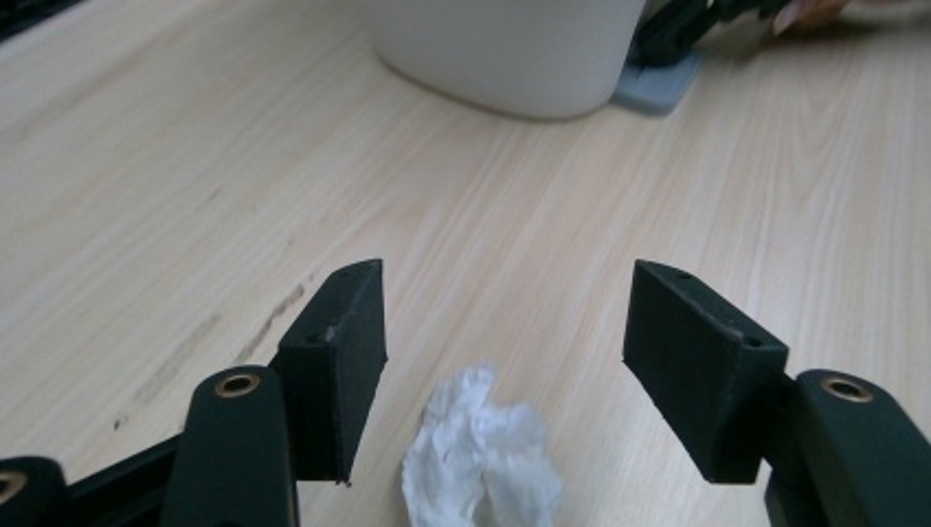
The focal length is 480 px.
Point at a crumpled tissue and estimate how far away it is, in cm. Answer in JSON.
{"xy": [479, 455], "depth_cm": 15.1}
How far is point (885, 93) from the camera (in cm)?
28.8
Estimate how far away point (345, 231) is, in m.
0.236
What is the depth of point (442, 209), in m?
0.243
